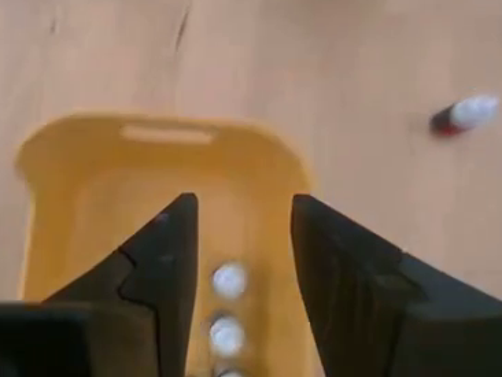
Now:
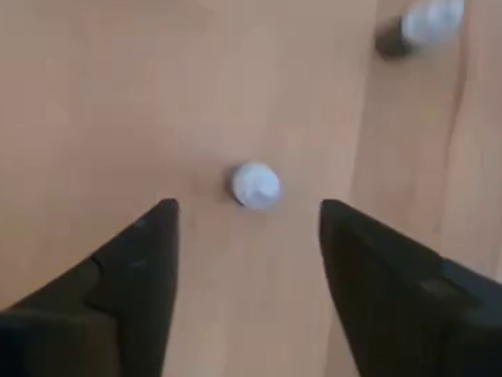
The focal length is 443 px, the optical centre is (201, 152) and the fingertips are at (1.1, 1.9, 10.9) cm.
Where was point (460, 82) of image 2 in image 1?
out of view
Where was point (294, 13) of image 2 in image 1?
[458, 14]
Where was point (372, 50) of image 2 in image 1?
out of view
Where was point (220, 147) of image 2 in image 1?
[422, 102]
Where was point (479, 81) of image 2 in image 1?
out of view
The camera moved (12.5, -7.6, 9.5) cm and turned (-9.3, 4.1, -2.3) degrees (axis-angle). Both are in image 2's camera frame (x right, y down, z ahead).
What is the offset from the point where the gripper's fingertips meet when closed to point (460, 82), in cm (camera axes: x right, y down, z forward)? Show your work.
In image 1: out of view, so can't triangulate
Estimated depth ≈ 22.4 cm
Right of the camera = (x − centre x) × depth / focal length = (460 − 201) × 22.4 / 443 = 13.1 cm
Down from the camera = (y − centre y) × depth / focal length = (82 − 152) × 22.4 / 443 = -3.5 cm
Offset = (right, down, depth) − fingertips = (13.1, -3.5, 22.4) − (1.1, 1.9, 10.9) = (12.0, -5.4, 11.5) cm
Between the fingers? no
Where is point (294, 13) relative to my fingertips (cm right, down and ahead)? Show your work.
In image 1: (458, 14)
Lens distortion: small
Without the rotation = (458, 14) rotated by (9.3, -4.1, 2.3) degrees = (439, -52)
Disparity in x = 439 − 294 = 145 px
Pixels from centre = 439 − 201 = 238 px
Depth = (focal length × move right − pixels from centre × move ahead) / disparity = (443 × 12.5 − 238 × 9.5) / 145 = (5537.5 − 2261) / 145 = 3276.5 / 145 = 22.6 cm
Right of the camera = (x − centre x) × depth / focal length = (294 − 201) × 22.6 / 443 = 4.7 cm
Down from the camera = (y − centre y) × depth / focal length = (13 − 152) × 22.6 / 443 = -7.1 cm
Offset = (right, down, depth) − fingertips = (4.7, -7.1, 22.6) − (1.1, 1.9, 10.9) = (3.6, -9.0, 11.7) cm
Between the fingers? no
